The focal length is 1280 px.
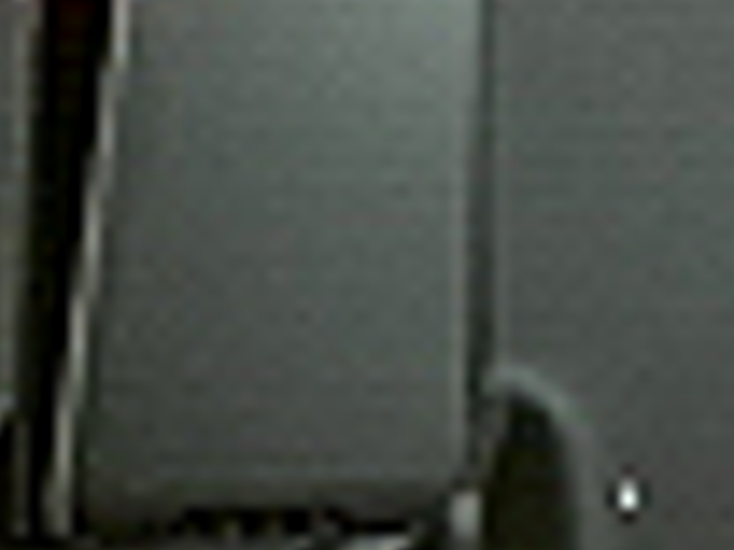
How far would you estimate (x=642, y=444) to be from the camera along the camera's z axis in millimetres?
406

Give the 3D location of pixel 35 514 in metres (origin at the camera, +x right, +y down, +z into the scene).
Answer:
(-0.126, 0.093, 0.504)

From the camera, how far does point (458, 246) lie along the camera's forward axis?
1.558ft

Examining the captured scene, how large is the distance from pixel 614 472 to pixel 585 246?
0.254ft

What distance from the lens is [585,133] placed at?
43.7 centimetres

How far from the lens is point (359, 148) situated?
50.3 cm

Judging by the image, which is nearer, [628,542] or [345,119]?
[628,542]

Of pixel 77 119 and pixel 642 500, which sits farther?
pixel 77 119

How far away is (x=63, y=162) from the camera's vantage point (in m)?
0.543

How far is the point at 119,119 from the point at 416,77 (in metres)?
0.132

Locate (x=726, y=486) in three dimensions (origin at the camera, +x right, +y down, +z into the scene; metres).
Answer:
(0.115, 0.068, 0.395)

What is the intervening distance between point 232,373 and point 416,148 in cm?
11.3

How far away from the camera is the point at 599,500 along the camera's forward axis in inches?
15.96

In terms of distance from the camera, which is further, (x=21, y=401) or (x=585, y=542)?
(x=21, y=401)

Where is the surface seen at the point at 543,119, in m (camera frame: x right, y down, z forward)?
(0.062, -0.054, 0.445)

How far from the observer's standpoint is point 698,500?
396mm

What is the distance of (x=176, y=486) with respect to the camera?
0.503 metres

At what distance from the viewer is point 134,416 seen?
1.699ft

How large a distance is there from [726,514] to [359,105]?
0.216m

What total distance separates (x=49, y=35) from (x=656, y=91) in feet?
0.844

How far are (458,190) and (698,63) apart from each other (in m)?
0.102
